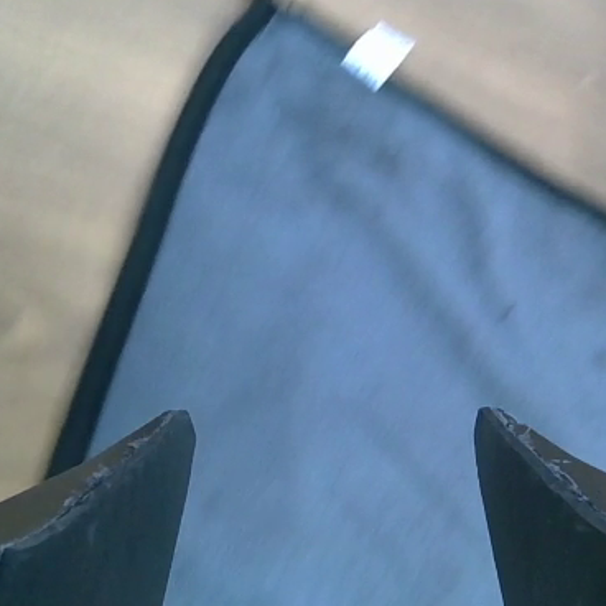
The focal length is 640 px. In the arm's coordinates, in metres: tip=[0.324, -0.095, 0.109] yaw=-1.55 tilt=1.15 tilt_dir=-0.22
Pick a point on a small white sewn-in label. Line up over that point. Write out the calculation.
Small white sewn-in label: pixel (374, 56)
Going straight down, the gripper lands at: (206, 439)
Error right in the picture ≈ 0.075 m
Error up in the picture ≈ 0.181 m
Picture right, in the arm's axes = (cos(yaw), sin(yaw)) = (cos(-1.55), sin(-1.55)) = (0.021, -1.000)
Picture up, in the arm's axes = (-sin(yaw), cos(yaw)) = (1.000, 0.021)
Move = error right × picture right + error up × picture up = 0.075 × (0.021, -1.000) + 0.181 × (1.000, 0.021) = (0.183, -0.071) m
Target = tip + move = (0.324, -0.095) + (0.183, -0.071) = (0.507, -0.166) m
Length of the move = √(0.183² + (-0.071)²) = 0.196 m
Lined up already (within 0.02 m)? 0.196 ≥ 0.02, so no
